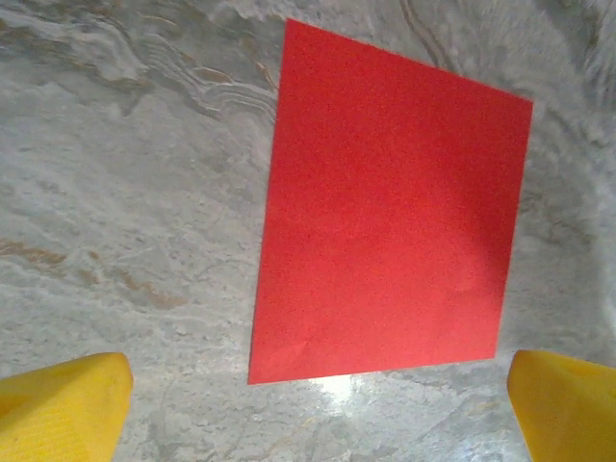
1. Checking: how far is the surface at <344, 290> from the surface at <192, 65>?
5.5 in
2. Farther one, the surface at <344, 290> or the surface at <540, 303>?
the surface at <540, 303>
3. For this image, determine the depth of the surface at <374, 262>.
8.9 in
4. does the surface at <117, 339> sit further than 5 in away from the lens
yes
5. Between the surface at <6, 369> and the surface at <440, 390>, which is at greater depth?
the surface at <440, 390>
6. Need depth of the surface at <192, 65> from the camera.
6.7 in
